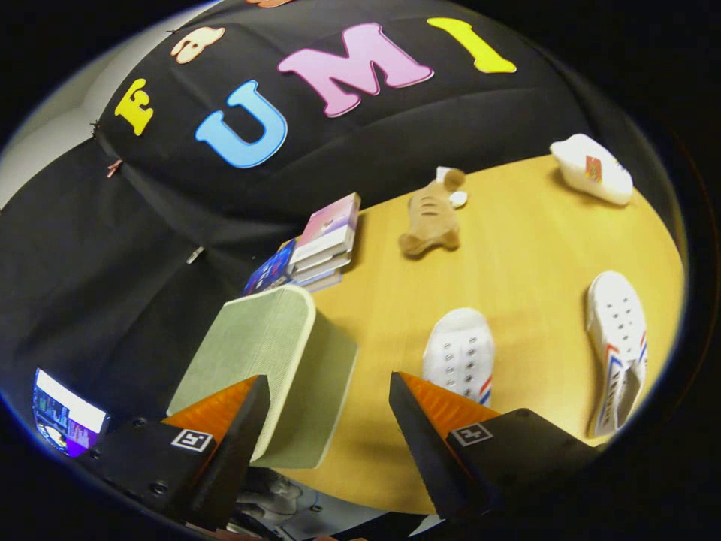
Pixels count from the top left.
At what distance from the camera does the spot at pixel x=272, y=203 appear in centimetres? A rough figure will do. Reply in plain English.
About 89 cm.

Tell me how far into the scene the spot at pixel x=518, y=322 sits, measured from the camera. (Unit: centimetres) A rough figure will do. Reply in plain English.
28 cm, roughly.

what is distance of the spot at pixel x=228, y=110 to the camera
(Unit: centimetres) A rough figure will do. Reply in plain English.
The spot at pixel x=228, y=110 sits about 56 cm away.

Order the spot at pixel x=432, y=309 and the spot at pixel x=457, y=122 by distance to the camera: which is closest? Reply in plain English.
The closer one is the spot at pixel x=432, y=309.

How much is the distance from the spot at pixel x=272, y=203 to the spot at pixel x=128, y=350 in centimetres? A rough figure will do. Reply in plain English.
They're about 92 cm apart.

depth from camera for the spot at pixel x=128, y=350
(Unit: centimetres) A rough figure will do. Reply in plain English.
About 59 cm from the camera.

